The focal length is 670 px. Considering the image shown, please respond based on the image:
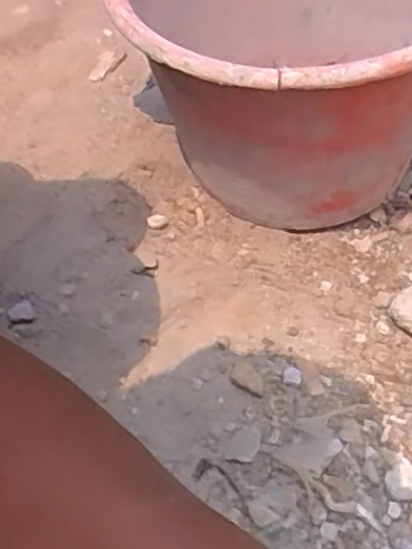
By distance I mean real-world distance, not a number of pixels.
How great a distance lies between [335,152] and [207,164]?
4.32 inches

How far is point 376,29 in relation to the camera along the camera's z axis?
581 millimetres

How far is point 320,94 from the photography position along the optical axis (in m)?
0.385

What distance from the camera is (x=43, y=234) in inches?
22.48

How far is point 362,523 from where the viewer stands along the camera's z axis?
43.6 cm

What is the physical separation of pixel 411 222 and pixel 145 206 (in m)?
0.228

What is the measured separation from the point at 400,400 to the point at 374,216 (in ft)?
0.538

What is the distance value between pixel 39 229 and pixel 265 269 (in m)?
0.198

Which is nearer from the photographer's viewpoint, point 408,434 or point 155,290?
point 408,434

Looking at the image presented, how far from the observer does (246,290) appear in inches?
21.05

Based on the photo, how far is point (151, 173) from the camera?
0.611 metres

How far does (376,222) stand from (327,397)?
0.553ft

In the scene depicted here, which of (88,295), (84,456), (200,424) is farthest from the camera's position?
(88,295)

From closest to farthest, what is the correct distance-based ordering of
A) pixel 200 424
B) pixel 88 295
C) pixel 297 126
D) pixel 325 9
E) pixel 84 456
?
pixel 84 456 < pixel 297 126 < pixel 200 424 < pixel 88 295 < pixel 325 9

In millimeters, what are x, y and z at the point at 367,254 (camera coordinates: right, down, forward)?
(132, -17, 544)

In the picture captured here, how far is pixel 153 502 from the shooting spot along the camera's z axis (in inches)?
11.19

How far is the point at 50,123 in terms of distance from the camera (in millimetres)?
654

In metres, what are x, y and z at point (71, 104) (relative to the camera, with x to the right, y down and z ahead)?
(-0.137, -0.174, 0.669)

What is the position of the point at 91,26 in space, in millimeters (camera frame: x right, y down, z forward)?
(-129, -280, 729)

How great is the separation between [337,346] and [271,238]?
0.355 ft

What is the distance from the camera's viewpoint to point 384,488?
44.7cm

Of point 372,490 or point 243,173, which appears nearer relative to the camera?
point 372,490
